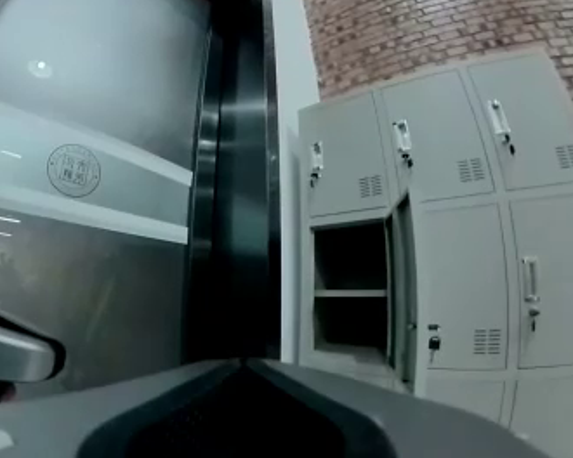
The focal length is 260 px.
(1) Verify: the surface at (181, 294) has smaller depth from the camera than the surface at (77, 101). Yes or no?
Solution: no
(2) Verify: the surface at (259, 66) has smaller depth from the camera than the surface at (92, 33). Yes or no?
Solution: no
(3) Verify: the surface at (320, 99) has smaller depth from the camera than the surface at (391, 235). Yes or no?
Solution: no
